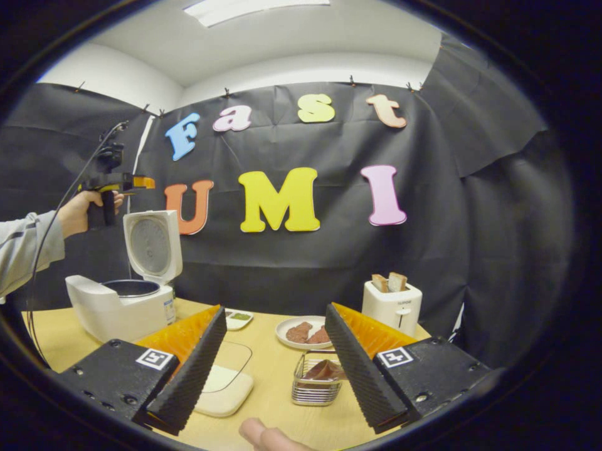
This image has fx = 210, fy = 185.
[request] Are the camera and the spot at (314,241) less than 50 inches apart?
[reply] Yes
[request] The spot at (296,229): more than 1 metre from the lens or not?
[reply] No
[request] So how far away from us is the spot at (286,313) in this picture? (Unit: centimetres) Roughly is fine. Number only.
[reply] 82
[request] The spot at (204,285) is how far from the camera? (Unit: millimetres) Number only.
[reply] 838
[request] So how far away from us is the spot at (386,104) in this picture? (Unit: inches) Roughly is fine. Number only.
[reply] 35
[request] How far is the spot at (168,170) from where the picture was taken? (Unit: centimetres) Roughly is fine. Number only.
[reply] 96
